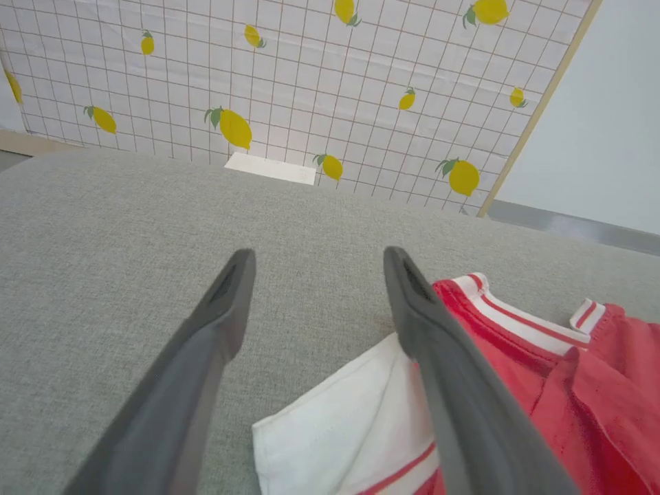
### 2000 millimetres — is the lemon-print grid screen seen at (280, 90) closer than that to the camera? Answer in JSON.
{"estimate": true}

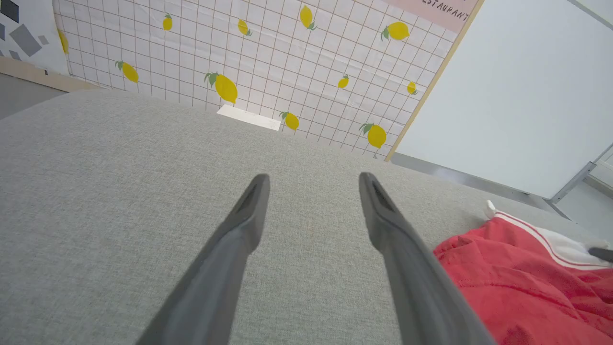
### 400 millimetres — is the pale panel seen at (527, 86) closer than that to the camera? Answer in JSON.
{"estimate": false}

